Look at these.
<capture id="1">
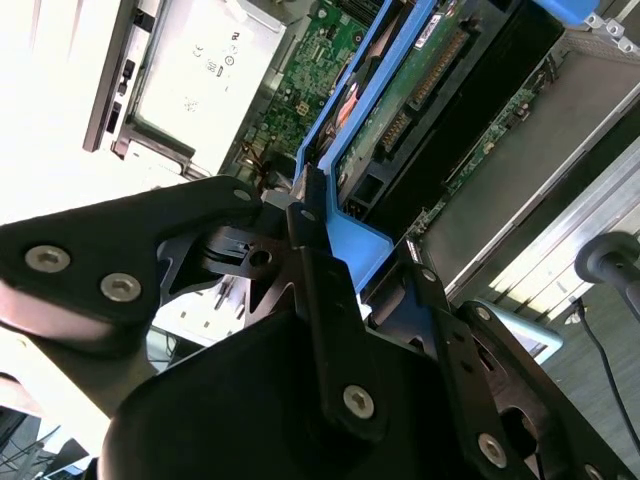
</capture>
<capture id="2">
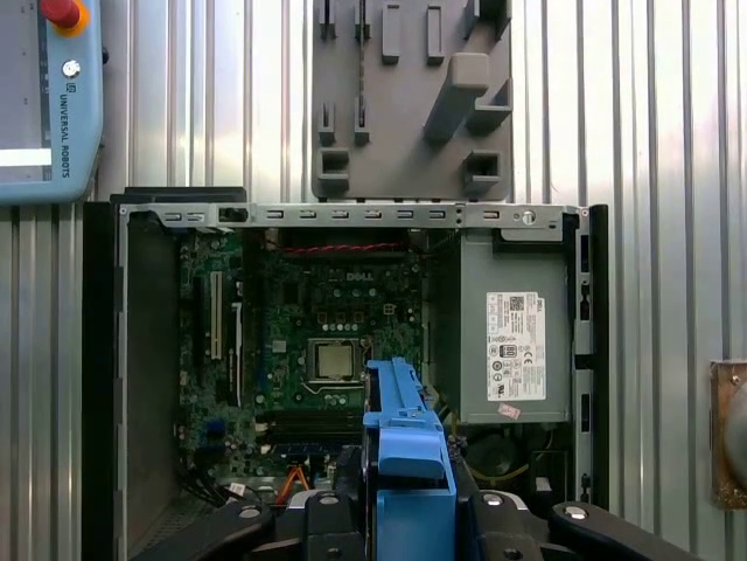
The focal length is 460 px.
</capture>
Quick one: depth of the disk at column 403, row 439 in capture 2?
13.3 cm
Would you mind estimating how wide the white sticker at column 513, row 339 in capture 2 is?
4.2 cm
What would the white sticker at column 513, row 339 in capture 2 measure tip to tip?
7.8 cm
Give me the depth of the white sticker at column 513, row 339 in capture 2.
33.0 cm
